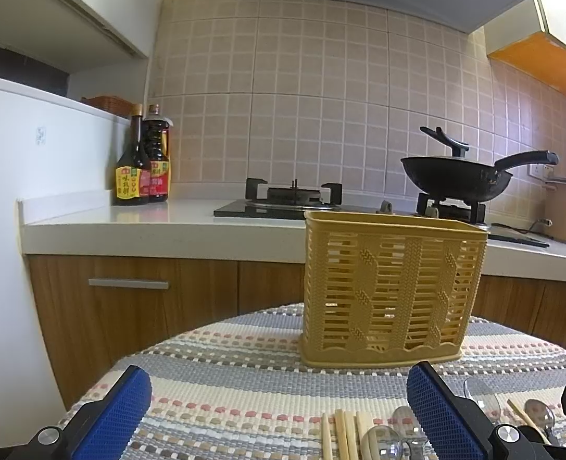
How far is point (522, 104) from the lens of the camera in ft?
3.270

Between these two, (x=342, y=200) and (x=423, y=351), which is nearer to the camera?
(x=423, y=351)

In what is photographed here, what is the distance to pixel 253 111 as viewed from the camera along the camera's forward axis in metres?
0.992

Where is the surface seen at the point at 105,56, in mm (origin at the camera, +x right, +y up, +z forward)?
(-578, 607, 842)

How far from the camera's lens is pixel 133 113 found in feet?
2.462

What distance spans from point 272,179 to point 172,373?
0.811 meters

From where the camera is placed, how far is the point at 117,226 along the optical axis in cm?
43.1

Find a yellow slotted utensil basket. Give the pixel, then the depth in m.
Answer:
(392, 291), 0.281 m

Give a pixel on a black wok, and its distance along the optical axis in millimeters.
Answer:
(462, 179), 664 millimeters

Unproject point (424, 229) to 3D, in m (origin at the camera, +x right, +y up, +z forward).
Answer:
(0.127, 0.004, 0.269)

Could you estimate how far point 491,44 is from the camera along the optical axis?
3.034ft

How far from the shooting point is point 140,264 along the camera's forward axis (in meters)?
0.450

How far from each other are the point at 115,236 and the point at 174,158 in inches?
24.78

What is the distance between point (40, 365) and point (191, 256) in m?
0.402

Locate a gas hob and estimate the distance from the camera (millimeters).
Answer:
[285, 200], 721 millimeters

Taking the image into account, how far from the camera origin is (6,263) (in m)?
0.389

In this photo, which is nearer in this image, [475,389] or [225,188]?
[475,389]

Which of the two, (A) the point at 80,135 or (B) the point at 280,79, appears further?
(B) the point at 280,79

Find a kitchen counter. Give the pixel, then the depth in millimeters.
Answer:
(155,231), 434 millimeters

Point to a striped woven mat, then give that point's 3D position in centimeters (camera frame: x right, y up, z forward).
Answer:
(228, 403), at (-4.6, -14.4, 23.8)

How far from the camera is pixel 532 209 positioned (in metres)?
1.051

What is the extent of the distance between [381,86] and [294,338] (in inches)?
37.20
